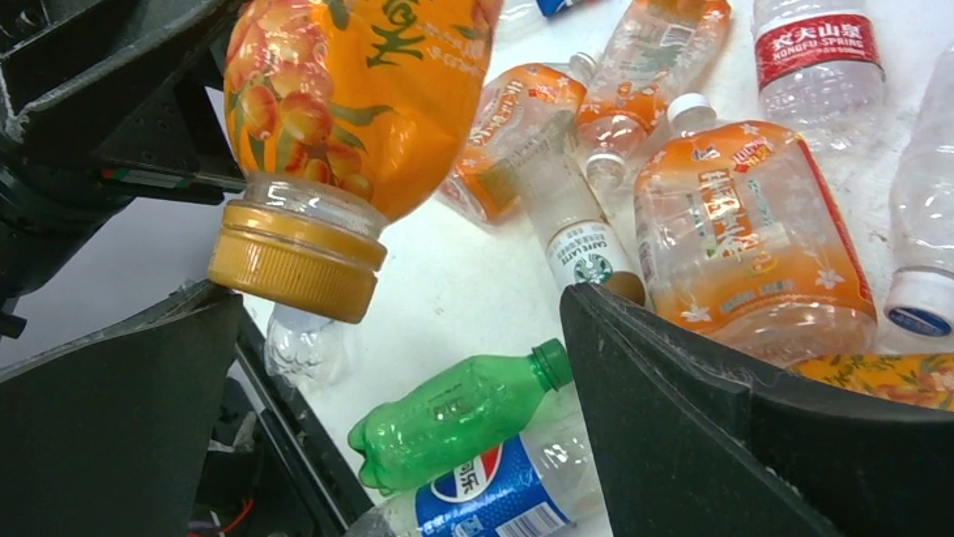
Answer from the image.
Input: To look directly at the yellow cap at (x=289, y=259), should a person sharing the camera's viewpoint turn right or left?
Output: Left
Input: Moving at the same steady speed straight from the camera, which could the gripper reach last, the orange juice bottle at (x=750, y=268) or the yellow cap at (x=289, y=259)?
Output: The orange juice bottle
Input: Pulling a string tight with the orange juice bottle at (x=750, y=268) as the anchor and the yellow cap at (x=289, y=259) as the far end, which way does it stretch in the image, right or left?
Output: Left
